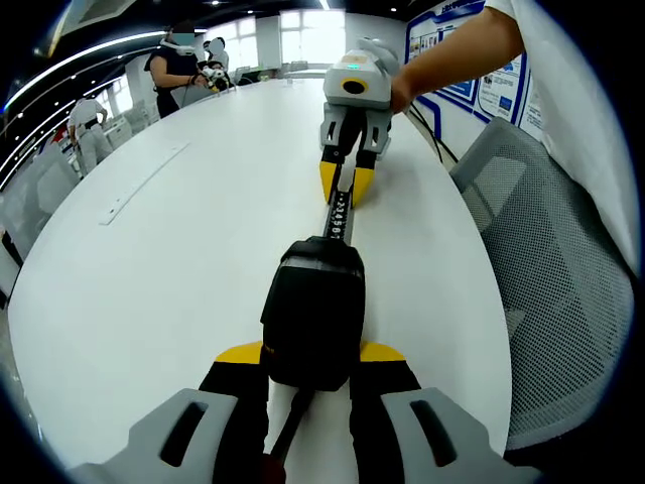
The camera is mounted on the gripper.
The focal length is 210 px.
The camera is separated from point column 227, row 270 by 0.191 meters.
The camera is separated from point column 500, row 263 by 0.211 meters.
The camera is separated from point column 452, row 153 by 2.080 meters.
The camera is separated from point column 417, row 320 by 0.160 meters.
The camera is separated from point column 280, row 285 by 0.084 meters.
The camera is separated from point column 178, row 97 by 0.882 meters.
